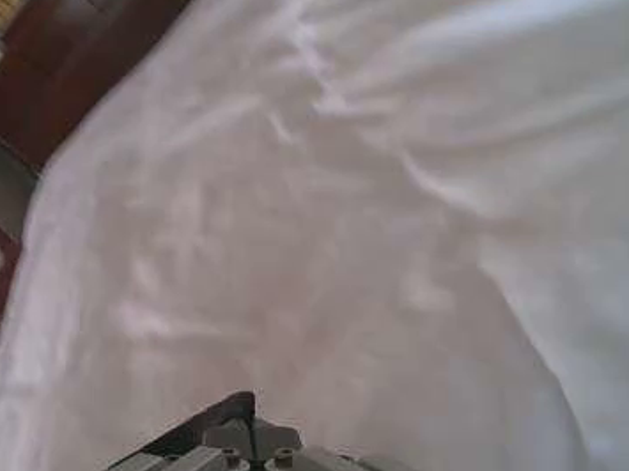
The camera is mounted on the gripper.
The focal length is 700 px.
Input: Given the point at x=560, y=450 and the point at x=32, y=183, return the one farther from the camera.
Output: the point at x=32, y=183
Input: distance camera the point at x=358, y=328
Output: 42.5 cm
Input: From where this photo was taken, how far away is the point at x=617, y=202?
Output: 34.3 cm
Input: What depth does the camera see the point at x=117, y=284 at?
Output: 74.3 cm
